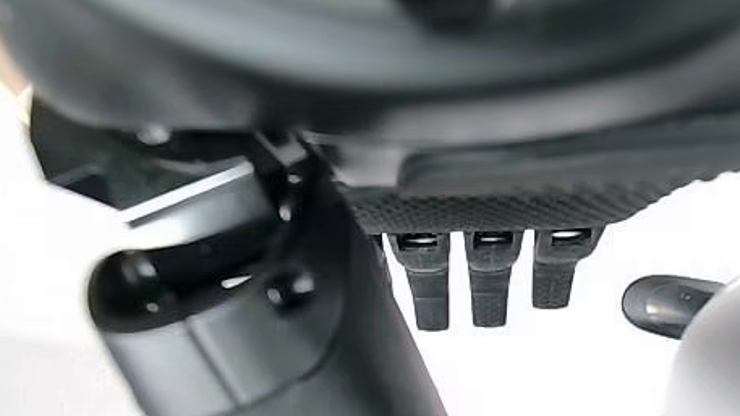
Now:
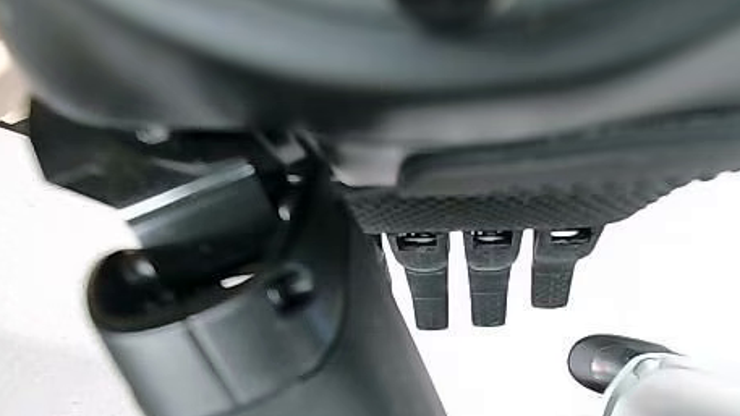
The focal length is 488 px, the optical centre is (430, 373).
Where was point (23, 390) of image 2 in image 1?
[116, 393]
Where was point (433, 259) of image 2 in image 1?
on the gripper
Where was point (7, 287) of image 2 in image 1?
hidden
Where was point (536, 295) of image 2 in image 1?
on the gripper
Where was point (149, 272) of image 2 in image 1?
on the gripper
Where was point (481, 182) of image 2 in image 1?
on the gripper
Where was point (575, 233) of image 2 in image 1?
on the gripper
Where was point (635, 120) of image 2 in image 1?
on the gripper
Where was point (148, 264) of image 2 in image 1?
on the gripper
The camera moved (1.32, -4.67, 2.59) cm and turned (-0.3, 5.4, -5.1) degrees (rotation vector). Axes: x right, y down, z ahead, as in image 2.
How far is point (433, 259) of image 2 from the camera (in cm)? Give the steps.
In image 1: it moves with the camera, so can't triangulate
Depth ≈ 12.2 cm
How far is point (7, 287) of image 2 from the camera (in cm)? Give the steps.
In image 1: hidden, so can't triangulate
Depth ≈ 72.1 cm
